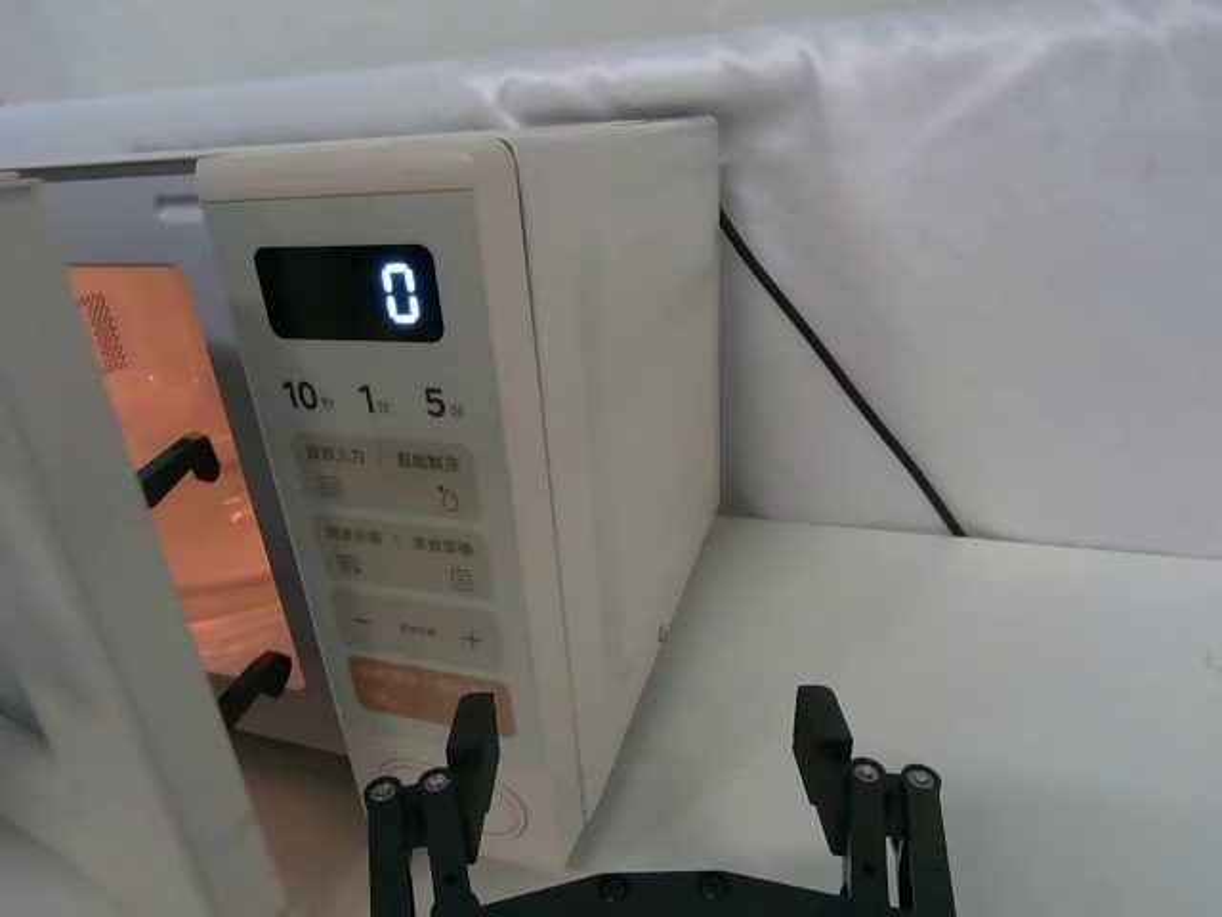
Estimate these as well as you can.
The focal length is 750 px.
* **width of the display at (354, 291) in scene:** 24 millimeters.
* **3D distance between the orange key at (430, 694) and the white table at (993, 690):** 270 millimeters.
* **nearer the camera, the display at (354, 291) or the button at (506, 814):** The display.
